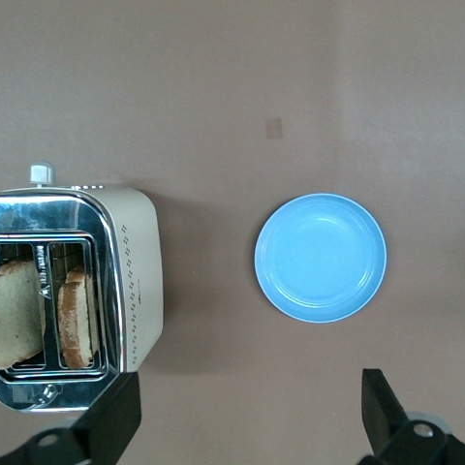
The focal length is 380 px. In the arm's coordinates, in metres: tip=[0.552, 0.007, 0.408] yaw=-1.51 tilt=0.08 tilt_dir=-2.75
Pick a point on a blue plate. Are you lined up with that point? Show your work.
Blue plate: at (320, 258)
Spot straight below the gripper: (263, 235)
Gap right in the picture ≈ 0.086 m
Gap up in the picture ≈ -0.039 m
Picture right, in the arm's axes = (cos(yaw), sin(yaw)) = (cos(-1.51), sin(-1.51)) = (0.061, -0.998)
Picture up, in the arm's axes = (-sin(yaw), cos(yaw)) = (0.998, 0.061)
Move = gap right · picture right + gap up · picture up = 0.086 · (0.061, -0.998) + (-0.039) · (0.998, 0.061) = (-0.034, -0.088) m
New position = tip + move = (0.552, 0.007) + (-0.034, -0.088) = (0.518, -0.081) m
Length of the move = √((-0.034)² + (-0.088)²) = 0.094 m
Lined up (within 0.02 m)? 0.094 ≥ 0.02, so no
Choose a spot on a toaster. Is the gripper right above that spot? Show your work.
Toaster: at (135, 281)
Spot straight below the gripper: (263, 235)
Gap right in the picture ≈ -0.151 m
Gap up in the picture ≈ -0.034 m
Picture right, in the arm's axes = (cos(yaw), sin(yaw)) = (cos(-1.51), sin(-1.51)) = (0.061, -0.998)
Picture up, in the arm's axes = (-sin(yaw), cos(yaw)) = (0.998, 0.061)
Move = gap right · picture right + gap up · picture up = -0.151 · (0.061, -0.998) + (-0.034) · (0.998, 0.061) = (-0.043, 0.149) m
New position = tip + move = (0.552, 0.007) + (-0.043, 0.149) = (0.509, 0.156) m
Length of the move = √((-0.043)² + 0.149²) = 0.155 m
Lined up (within 0.02 m)? 0.155 ≥ 0.02, so no
